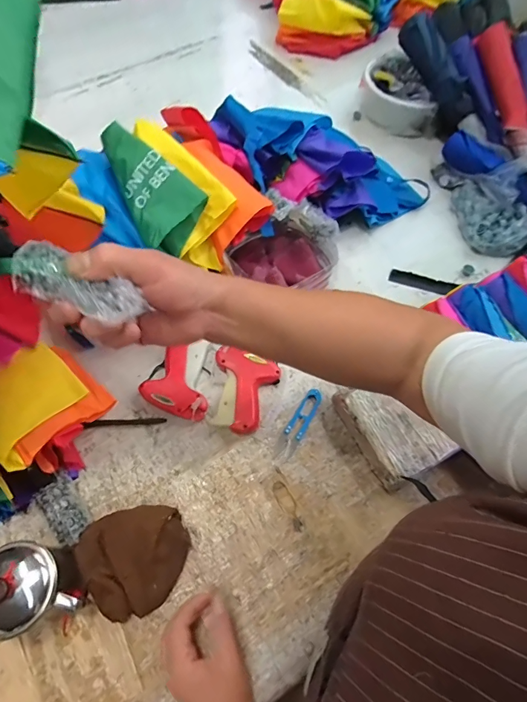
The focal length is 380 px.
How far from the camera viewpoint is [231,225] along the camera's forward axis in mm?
564

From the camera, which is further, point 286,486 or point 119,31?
point 119,31

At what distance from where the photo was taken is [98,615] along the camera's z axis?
43.5 cm

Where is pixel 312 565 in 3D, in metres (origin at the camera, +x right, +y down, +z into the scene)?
(0.060, 0.262, 0.469)

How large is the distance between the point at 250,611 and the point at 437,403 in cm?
33.5

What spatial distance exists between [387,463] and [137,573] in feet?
1.049

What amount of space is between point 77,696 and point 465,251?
870mm

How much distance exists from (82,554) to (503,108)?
1.046m

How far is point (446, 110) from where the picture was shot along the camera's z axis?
0.818 metres

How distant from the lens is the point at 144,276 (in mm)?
268

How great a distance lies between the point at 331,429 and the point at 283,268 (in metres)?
0.262

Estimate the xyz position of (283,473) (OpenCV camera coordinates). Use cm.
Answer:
(2.7, 16.7, 51.9)

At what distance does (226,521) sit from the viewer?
19.10 inches

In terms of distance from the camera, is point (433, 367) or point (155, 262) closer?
point (155, 262)

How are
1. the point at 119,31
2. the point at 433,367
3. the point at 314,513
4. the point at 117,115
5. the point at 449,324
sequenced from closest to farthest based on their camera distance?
the point at 433,367 → the point at 449,324 → the point at 314,513 → the point at 117,115 → the point at 119,31

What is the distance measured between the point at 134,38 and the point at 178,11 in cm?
17.1

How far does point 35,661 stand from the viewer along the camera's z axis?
414 mm

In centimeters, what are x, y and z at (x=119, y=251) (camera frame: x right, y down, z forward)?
(-9.8, -6.8, 26.2)

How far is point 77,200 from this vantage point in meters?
0.380

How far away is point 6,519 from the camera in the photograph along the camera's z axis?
0.474m

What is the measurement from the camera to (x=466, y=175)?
30.40 inches

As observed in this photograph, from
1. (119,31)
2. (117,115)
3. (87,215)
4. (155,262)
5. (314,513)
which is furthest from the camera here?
(119,31)

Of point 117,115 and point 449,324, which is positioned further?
point 117,115
